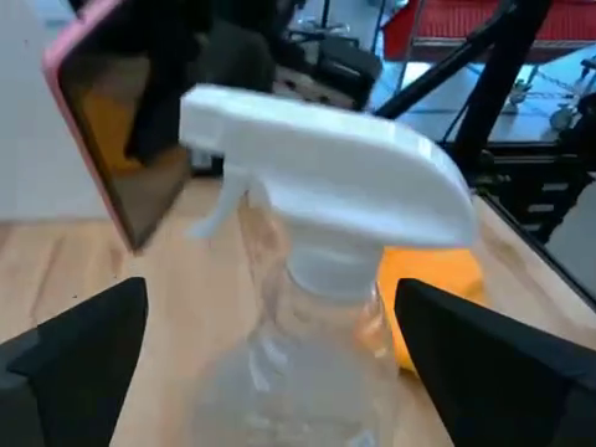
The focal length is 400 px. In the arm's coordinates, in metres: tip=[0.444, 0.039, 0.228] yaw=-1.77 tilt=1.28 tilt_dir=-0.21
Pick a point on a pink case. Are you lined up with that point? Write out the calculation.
Pink case: at (93, 19)
Going straight down, the gripper lands: below the image
Error right in the image ≈ -0.073 m
Error up in the image ≈ 0.107 m
Image right, in the arm's axes = (cos(yaw), sin(yaw)) = (cos(-1.77), sin(-1.77)) = (-0.198, -0.980)
Image up, in the arm's axes = (-sin(yaw), cos(yaw)) = (0.980, -0.198)
Move = error right × image right + error up × image up = -0.073 × (-0.198, -0.980) + 0.107 × (0.980, -0.198) = (0.119, 0.050) m
Goal = tip + move = (0.444, 0.039) + (0.119, 0.050) = (0.563, 0.089) m
Distance to move = √(0.119² + 0.050²) = 0.129 m
Lined up (within 0.02 m)? 0.129 ≥ 0.02, so no
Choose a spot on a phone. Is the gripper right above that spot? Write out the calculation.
Phone: at (118, 56)
Going straight down, the gripper lands: below the image
Error right in the image ≈ -0.066 m
Error up in the image ≈ 0.113 m
Image right, in the arm's axes = (cos(yaw), sin(yaw)) = (cos(-1.77), sin(-1.77)) = (-0.198, -0.980)
Image up, in the arm's axes = (-sin(yaw), cos(yaw)) = (0.980, -0.198)
Move = error right × image right + error up × image up = -0.066 × (-0.198, -0.980) + 0.113 × (0.980, -0.198) = (0.124, 0.042) m
Goal = tip + move = (0.444, 0.039) + (0.124, 0.042) = (0.568, 0.081) m
Distance to move = √(0.124² + 0.042²) = 0.131 m
Lined up (within 0.02 m)? 0.131 ≥ 0.02, so no
